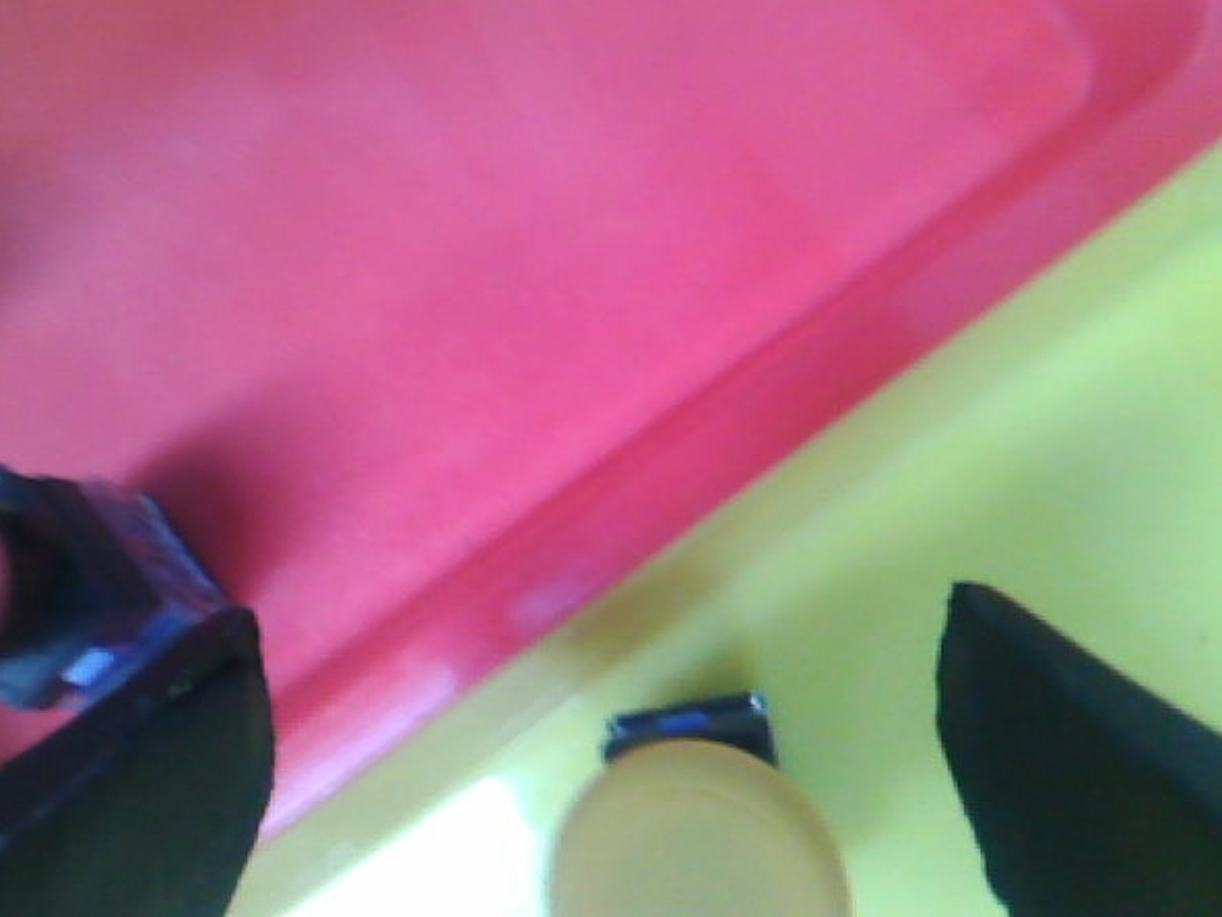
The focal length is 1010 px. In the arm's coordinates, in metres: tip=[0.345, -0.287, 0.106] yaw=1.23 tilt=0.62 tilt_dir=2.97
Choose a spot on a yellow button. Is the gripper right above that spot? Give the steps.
Yellow button: pixel (698, 831)
Where the gripper would land: (673, 670)
Gap right in the picture ≈ 0.007 m
Gap up in the picture ≈ -0.019 m
Picture right, in the arm's axes = (cos(yaw), sin(yaw)) = (cos(1.23), sin(1.23)) = (0.334, 0.942)
Picture up, in the arm's axes = (-sin(yaw), cos(yaw)) = (-0.942, 0.334)
Move = gap right × picture right + gap up × picture up = 0.007 × (0.334, 0.942) + (-0.019) × (-0.942, 0.334) = (0.020, 0.000) m
Goal = tip + move = (0.345, -0.287) + (0.020, 0.000) = (0.365, -0.287) m
Distance to move = √(0.020² + 0.000²) = 0.02000 m
Lined up (within 0.02 m)? 0.02000 ≥ 0.02, so no
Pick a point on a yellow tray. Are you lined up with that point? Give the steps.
Yellow tray: pixel (1097, 445)
Where the gripper would land: (673, 670)
Gap right in the picture ≈ 0.084 m
Gap up in the picture ≈ 0.041 m
Picture right, in the arm's axes = (cos(yaw), sin(yaw)) = (cos(1.23), sin(1.23)) = (0.334, 0.942)
Picture up, in the arm's axes = (-sin(yaw), cos(yaw)) = (-0.942, 0.334)
Move = gap right × picture right + gap up × picture up = 0.084 × (0.334, 0.942) + 0.041 × (-0.942, 0.334) = (-0.011, 0.093) m
Goal = tip + move = (0.345, -0.287) + (-0.011, 0.093) = (0.334, -0.194) m
Distance to move = √((-0.011)² + 0.093²) = 0.094 m
Lined up (within 0.02 m)? 0.094 ≥ 0.02, so no
